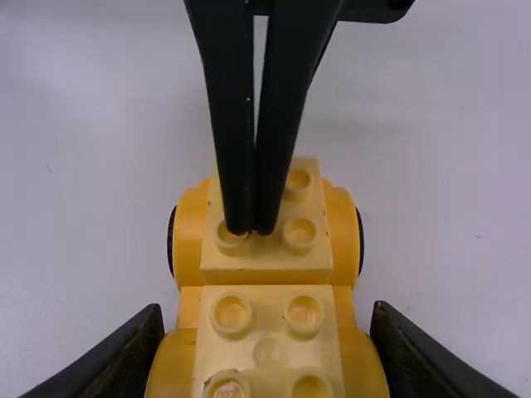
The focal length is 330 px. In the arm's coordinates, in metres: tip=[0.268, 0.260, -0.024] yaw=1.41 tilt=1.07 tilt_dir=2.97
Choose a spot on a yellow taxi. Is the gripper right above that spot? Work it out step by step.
Yellow taxi: at (265, 248)
Where the gripper would land: (268, 322)
Offset right in the image: about -0.001 m
Offset up in the image: about 0.011 m
Image right, in the arm's axes = (cos(yaw), sin(yaw)) = (cos(1.41), sin(1.41)) = (0.160, 0.987)
Image up, in the arm's axes = (-sin(yaw), cos(yaw)) = (-0.987, 0.160)
Move = offset right * image right + offset up * image up = -0.001 * (0.160, 0.987) + 0.011 * (-0.987, 0.160) = (-0.011, 0.001) m
New position = tip + move = (0.268, 0.260) + (-0.011, 0.001) = (0.257, 0.261) m
Distance to move = sqrt((-0.011)^2 + 0.001^2) = 0.011 m
Lined up (within 0.02 m)? 0.011 < 0.02, so yes
